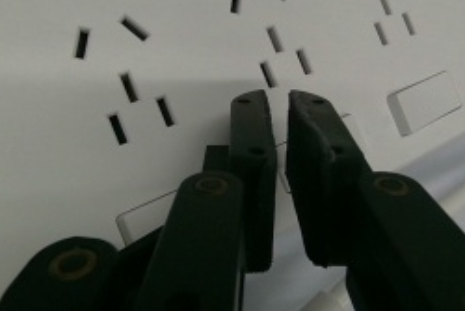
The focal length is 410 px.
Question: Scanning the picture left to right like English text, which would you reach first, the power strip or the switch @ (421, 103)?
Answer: The power strip.

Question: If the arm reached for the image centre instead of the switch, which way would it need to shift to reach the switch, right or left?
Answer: Right.

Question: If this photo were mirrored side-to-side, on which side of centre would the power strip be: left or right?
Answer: Right.

